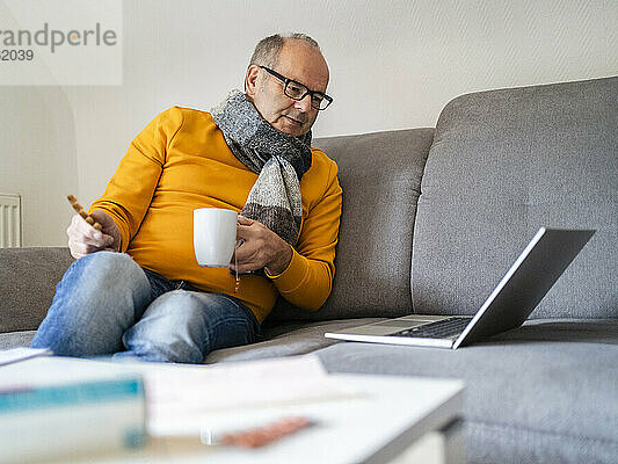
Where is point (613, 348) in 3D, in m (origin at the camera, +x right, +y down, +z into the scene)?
(0.44, 0.17, 1.02)

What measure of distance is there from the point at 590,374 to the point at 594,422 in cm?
8

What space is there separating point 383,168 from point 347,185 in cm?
10

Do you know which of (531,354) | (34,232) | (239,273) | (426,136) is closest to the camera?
(531,354)

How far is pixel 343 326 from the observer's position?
4.83 feet

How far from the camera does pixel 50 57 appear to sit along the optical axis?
2.69 metres

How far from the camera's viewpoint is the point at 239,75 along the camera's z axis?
7.82ft

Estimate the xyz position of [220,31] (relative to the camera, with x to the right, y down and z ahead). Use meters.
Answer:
(-0.31, -0.70, 2.42)

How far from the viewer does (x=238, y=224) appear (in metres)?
1.40

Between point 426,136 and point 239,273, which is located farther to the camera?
point 426,136

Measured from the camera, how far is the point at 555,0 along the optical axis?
1.87m

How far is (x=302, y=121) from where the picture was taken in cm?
171

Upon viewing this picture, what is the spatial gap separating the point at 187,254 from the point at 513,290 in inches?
29.3

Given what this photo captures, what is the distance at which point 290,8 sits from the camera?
90.2 inches

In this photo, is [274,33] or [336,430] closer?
[336,430]

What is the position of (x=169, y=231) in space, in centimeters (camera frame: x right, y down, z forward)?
(-31, 0, 154)

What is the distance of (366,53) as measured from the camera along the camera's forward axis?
7.05ft

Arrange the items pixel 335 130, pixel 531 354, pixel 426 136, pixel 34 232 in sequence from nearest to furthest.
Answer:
1. pixel 531 354
2. pixel 426 136
3. pixel 335 130
4. pixel 34 232

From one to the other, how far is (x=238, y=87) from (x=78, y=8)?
0.76 m

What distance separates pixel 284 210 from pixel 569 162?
0.62m

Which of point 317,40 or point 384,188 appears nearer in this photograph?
point 384,188

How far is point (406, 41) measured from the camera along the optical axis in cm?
208

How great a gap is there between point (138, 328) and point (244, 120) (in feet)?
2.18
